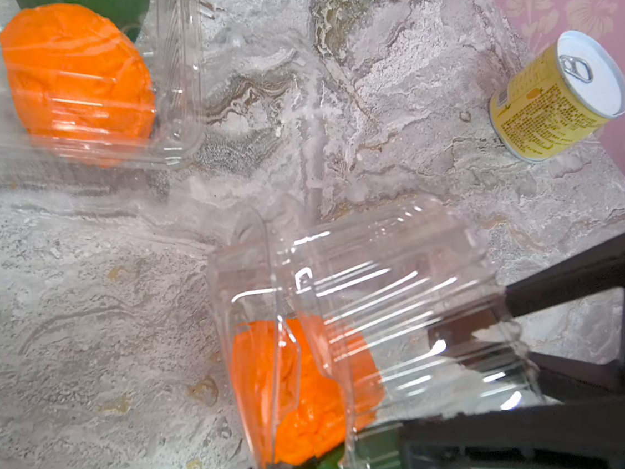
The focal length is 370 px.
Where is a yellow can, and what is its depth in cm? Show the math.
Location: (559, 96)
Opposite edges: (527, 64), (588, 137)
Span in the image = sqrt((588 - 527)^2 + (137 - 64)^2) = 95 px
Physical span ≈ 7.2 cm
Distance = focal length * physical span / span in the image = 370 * 7.2 / 95 = 28.0 cm
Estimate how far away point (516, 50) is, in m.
0.38
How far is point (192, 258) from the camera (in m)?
0.21
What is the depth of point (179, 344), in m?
0.20
